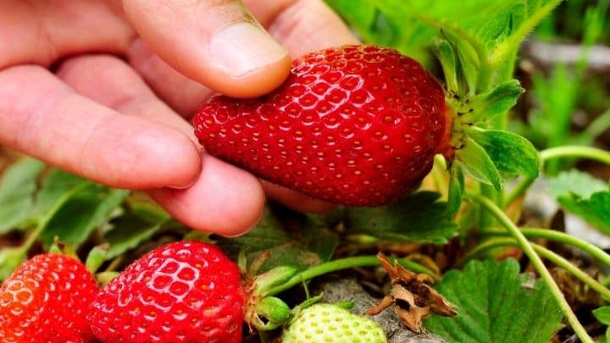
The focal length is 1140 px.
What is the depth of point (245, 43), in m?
0.235
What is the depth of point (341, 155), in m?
0.232
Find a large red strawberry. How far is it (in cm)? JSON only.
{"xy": [335, 127], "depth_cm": 23.0}
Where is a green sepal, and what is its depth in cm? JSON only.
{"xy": [508, 152], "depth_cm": 23.2}
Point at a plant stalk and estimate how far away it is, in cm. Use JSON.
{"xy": [343, 266], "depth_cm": 24.9}
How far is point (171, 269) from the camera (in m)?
0.229
